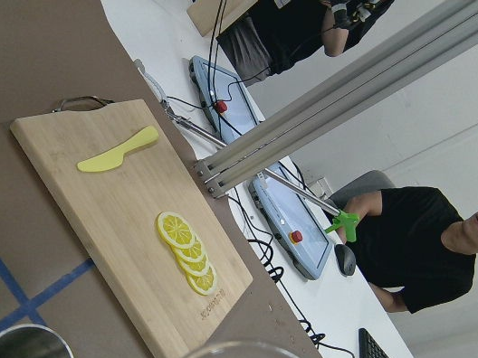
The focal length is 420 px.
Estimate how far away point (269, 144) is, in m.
0.61
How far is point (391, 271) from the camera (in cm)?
164.5
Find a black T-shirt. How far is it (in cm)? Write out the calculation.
Location: (399, 250)
Opposite edges: (390, 189), (431, 306)
Apparent size = √((431 - 390)² + (306 - 189)²) = 124 px
Physical size ≈ 48.0 cm
Depth = focal length · physical size / apparent size = 420 · 48.0 / 124 = 162.6 cm
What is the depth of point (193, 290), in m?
0.54
